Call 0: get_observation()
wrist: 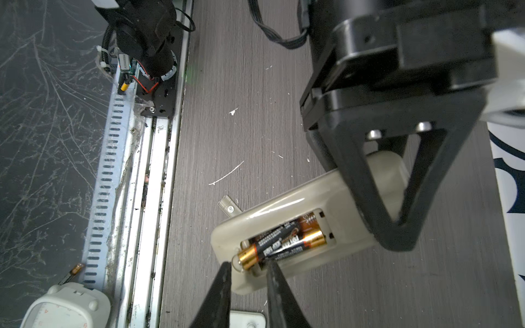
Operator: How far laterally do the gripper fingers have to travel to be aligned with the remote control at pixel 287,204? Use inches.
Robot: right 1.0 in
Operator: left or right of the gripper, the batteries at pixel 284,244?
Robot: right
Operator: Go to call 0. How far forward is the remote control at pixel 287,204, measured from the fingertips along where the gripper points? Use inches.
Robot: ~1.2 in
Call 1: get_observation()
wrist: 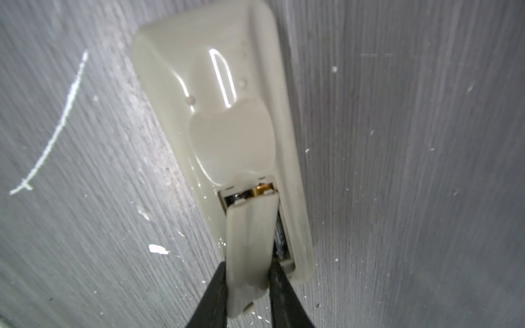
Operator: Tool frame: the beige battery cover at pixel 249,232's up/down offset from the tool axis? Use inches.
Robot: up 1.2 in
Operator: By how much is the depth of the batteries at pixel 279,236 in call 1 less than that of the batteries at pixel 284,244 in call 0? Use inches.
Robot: 1.0 in
